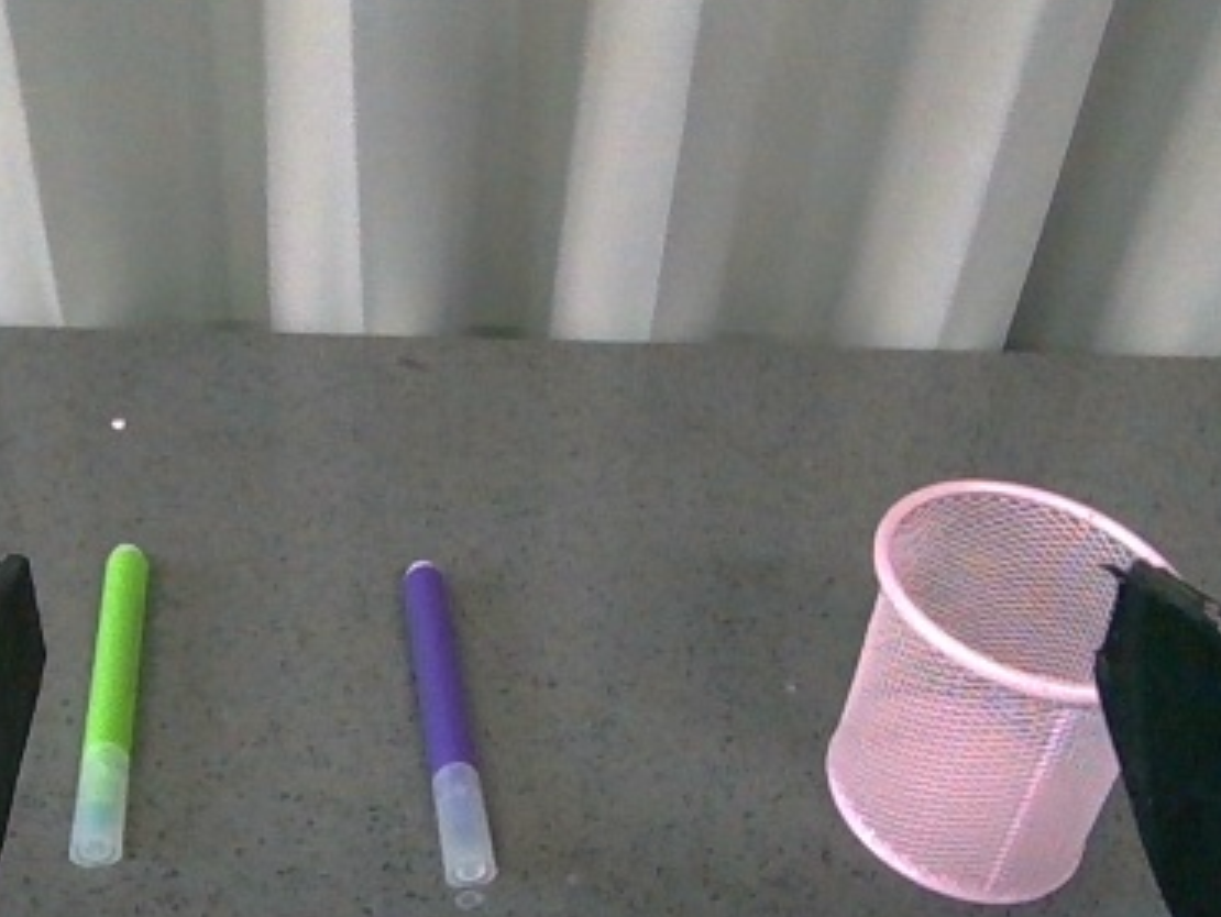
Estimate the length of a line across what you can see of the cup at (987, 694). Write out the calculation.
Real size ≈ 12.6 cm
Endpoints: (944, 892), (1032, 489)
Apparent size = sqrt((1032 - 944)^2 + (892 - 489)^2) = 412 px
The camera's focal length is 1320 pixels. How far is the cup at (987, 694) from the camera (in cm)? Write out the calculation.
Depth = focal length * real size / apparent size = 1320 * 12.6 / 412 = 40.4 cm
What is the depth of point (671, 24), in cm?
57.9
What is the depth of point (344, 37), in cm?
57.1
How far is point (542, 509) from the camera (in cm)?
55.6
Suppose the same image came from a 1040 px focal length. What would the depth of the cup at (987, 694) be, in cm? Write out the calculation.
Depth = focal length * real size / apparent size = 1040 * 12.6 / 412 = 31.8 cm
